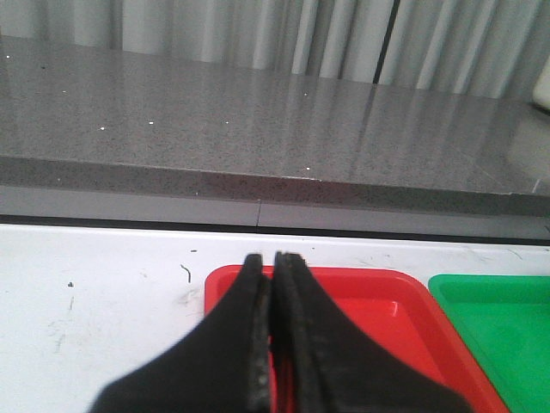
(1) Tell me the distance between the camera and pixel (514, 34). In cm, please. Say it as you would aloud.
Solution: one hundred twenty-one centimetres
(2) What's the camera's distance to pixel (44, 351)? In cm, please. Say it as you would aloud.
Solution: thirty-nine centimetres
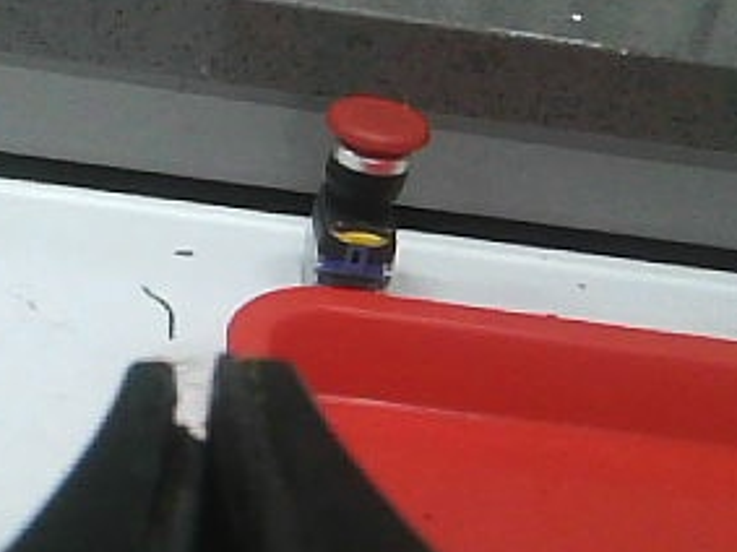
(3) Tell me the distance between the camera and pixel (641, 365). In cm, please. Say it as you would aloud.
Solution: forty-five centimetres
(4) What's the camera's distance to pixel (319, 550)? In cm, please. Say it as you would aloud.
Solution: nine centimetres
